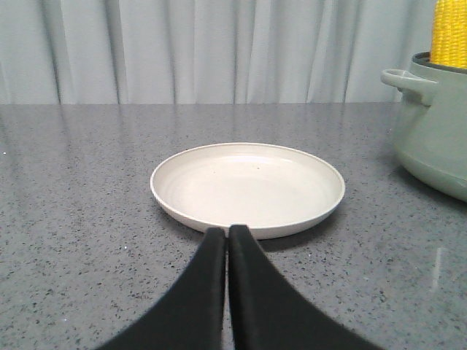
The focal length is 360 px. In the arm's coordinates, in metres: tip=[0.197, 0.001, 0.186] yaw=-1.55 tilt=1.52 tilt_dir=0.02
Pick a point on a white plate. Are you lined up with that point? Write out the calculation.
White plate: at (278, 189)
Going straight down, the gripper lands: below the image
Offset right in the image ≈ 0.061 m
Offset up in the image ≈ 0.246 m
Image right, in the arm's axes = (cos(yaw), sin(yaw)) = (cos(-1.55), sin(-1.55)) = (0.021, -1.000)
Image up, in the arm's axes = (-sin(yaw), cos(yaw)) = (1.000, 0.021)
Move = offset right · image right + offset up · image up = 0.061 · (0.021, -1.000) + 0.246 · (1.000, 0.021) = (0.247, -0.056) m
New position = tip + move = (0.197, 0.001) + (0.247, -0.056) = (0.444, -0.055) m
Length of the move = √(0.247² + (-0.056)²) = 0.253 m
Lined up (within 0.02 m)? 0.253 ≥ 0.02, so no
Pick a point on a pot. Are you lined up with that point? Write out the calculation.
Pot: at (430, 127)
Going straight down, the gripper lands: below the image
Offset right in the image ≈ 0.209 m
Offset up in the image ≈ 0.244 m
Image right, in the arm's axes = (cos(yaw), sin(yaw)) = (cos(-1.55), sin(-1.55)) = (0.021, -1.000)
Image up, in the arm's axes = (-sin(yaw), cos(yaw)) = (1.000, 0.021)
Move = offset right · image right + offset up · image up = 0.209 · (0.021, -1.000) + 0.244 · (1.000, 0.021) = (0.248, -0.204) m
New position = tip + move = (0.197, 0.001) + (0.248, -0.204) = (0.445, -0.203) m
Length of the move = √(0.248² + (-0.204)²) = 0.321 m
Lined up (within 0.02 m)? 0.321 ≥ 0.02, so no
